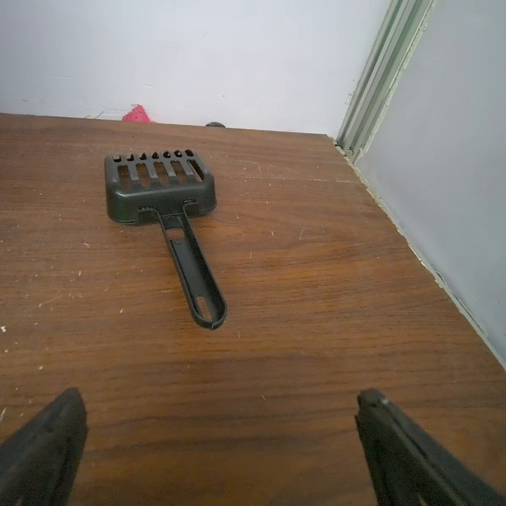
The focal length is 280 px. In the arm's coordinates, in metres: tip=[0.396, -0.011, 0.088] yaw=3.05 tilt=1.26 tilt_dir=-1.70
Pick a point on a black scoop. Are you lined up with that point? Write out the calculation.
Black scoop: at (162, 189)
Where the gripper would land if lowered vertically: (203, 463)
Error right in the picture: about -0.046 m
Error up in the picture: about 0.175 m
Picture right, in the arm's axes = (cos(yaw), sin(yaw)) = (cos(3.05), sin(3.05)) = (-0.996, 0.091)
Picture up, in the arm's axes = (-sin(yaw), cos(yaw)) = (-0.091, -0.996)
Move = error right * picture right + error up * picture up = -0.046 * (-0.996, 0.091) + 0.175 * (-0.091, -0.996) = (0.030, -0.178) m
New position = tip + move = (0.396, -0.011) + (0.030, -0.178) = (0.426, -0.189) m
Length of the move = sqrt(0.030^2 + (-0.178)^2) = 0.181 m
Lined up (within 0.02 m)? 0.181 >= 0.02, so no
